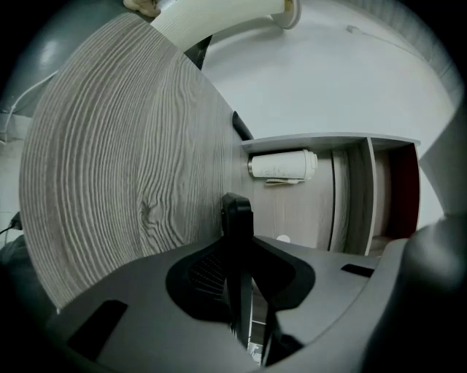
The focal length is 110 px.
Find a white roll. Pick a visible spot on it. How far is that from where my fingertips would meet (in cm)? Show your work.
Where the fingertips would meet: at (241, 236), depth: about 11.0 cm
White roll: at (299, 165), depth: about 26.7 cm
Forward = object depth - fingertip depth = 26.7 - 11.0 = 15.7 cm
Right of the fingertips: about 16.6 cm
Down from the fingertips: about -10.8 cm
Distance = sqrt(forward^2 + right^2 + down^2) = sqrt(15.7^2 + 16.6^2 + (-10.8)^2) = 25.3 cm
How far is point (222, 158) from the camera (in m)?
0.198
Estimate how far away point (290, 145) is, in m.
0.266
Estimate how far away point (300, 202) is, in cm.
33.3
